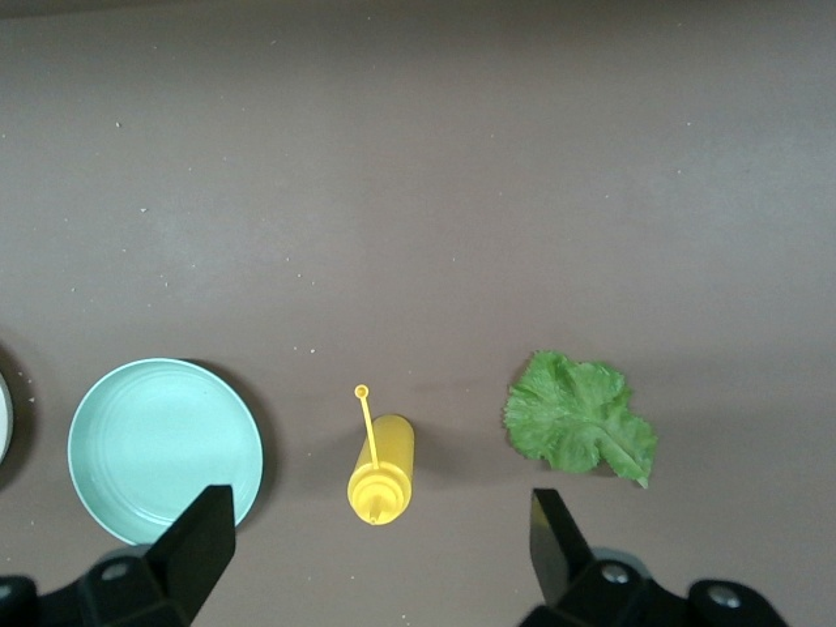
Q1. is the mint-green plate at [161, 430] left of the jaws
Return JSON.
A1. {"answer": true}

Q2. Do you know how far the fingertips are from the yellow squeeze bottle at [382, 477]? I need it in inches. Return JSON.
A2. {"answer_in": 8.3}

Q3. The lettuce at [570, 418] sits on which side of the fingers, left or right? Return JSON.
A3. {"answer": "right"}

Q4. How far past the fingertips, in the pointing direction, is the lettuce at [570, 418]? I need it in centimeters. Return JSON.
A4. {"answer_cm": 32.2}

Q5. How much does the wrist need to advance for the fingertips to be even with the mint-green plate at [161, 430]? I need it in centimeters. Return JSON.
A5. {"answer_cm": 34.9}

